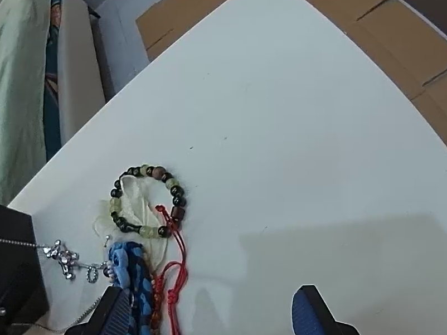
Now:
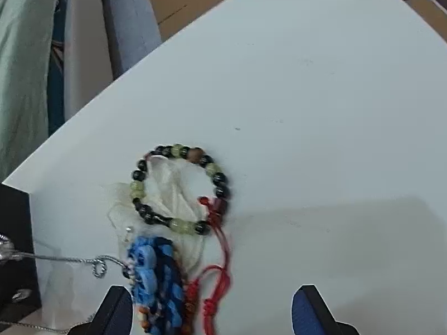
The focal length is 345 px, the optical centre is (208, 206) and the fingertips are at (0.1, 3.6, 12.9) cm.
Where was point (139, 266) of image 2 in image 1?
[115, 265]
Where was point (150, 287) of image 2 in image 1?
[124, 283]
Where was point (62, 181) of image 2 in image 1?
[58, 203]
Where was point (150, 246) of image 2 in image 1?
[123, 249]
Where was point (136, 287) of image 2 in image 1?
[115, 285]
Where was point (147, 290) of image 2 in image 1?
[122, 285]
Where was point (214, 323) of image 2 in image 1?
[176, 310]
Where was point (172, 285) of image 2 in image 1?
[142, 280]
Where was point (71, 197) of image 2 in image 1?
[65, 216]
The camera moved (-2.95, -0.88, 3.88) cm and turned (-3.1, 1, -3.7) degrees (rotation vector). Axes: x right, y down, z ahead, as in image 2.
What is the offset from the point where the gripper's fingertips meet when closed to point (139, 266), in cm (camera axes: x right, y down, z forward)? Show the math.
Same point in image 1: (115, 265)
Lens distortion: too large to triangulate
Estimated depth ≈ 17.7 cm
Right of the camera = (x - centre x) * depth / focal length = (139 - 208) * 17.7 / 345 = -3.5 cm
Down from the camera = (y - centre y) * depth / focal length = (266 - 206) * 17.7 / 345 = 3.1 cm
Offset = (right, down, depth) - fingertips = (-3.5, 3.1, 17.7) - (0.1, 3.6, 12.9) = (-3.6, -0.5, 4.8) cm
Between the fingers? no
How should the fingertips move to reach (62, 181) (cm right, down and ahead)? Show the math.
Same point in image 1: (58, 203)
Lens distortion: too large to triangulate
Estimated depth ≈ 27.0 cm
Right of the camera ≈ -12.2 cm
Down from the camera ≈ -2.1 cm
Offset = (right, down, depth) - fingertips = (-12.2, -2.1, 27.0) - (0.1, 3.6, 12.9) = (-12.3, -5.7, 14.1) cm
Between the fingers? no
